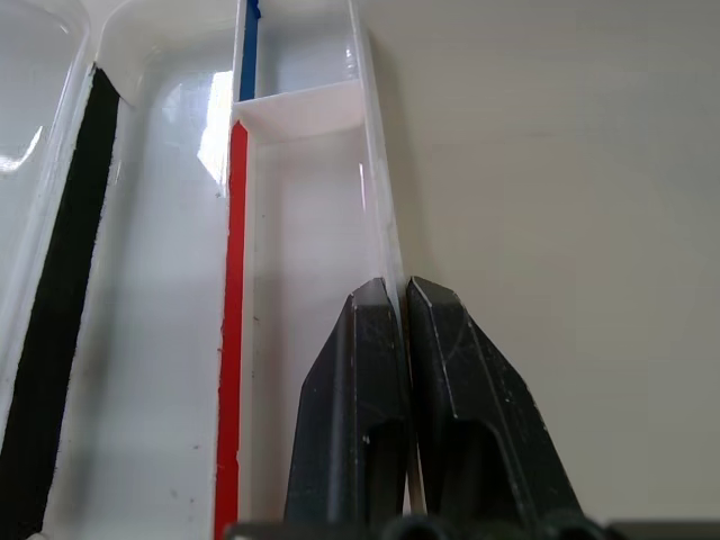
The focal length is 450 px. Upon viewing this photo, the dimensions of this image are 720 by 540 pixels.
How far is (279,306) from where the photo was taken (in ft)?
0.359

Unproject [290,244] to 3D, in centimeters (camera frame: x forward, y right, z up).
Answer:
(11.6, -1.7, 0.7)

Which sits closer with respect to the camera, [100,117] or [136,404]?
[136,404]

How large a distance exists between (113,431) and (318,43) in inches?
4.86

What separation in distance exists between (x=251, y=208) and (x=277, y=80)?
0.043 metres

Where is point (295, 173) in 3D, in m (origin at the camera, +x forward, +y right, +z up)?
(0.124, -0.017, 0.027)

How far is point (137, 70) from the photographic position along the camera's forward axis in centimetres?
13.8

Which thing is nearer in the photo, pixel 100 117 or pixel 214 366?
pixel 214 366

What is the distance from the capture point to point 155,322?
0.112 m

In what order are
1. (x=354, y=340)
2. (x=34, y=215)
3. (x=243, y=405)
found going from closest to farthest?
(x=354, y=340) → (x=243, y=405) → (x=34, y=215)

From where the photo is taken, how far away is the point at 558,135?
0.390 feet

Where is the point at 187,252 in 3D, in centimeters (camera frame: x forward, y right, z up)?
(12.0, -4.6, 0.5)

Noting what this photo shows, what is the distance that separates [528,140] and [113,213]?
4.51 inches

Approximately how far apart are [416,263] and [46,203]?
0.101 meters

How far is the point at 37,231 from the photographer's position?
0.117 meters

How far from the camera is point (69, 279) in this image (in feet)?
0.374

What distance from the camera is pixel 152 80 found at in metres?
0.139

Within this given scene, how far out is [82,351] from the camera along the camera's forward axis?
11.0 centimetres

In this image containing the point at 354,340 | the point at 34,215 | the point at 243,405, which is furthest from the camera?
the point at 34,215

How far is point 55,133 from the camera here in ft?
0.425

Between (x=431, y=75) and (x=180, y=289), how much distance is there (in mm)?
93

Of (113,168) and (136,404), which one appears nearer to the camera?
(136,404)

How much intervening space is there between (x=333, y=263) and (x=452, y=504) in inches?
2.41
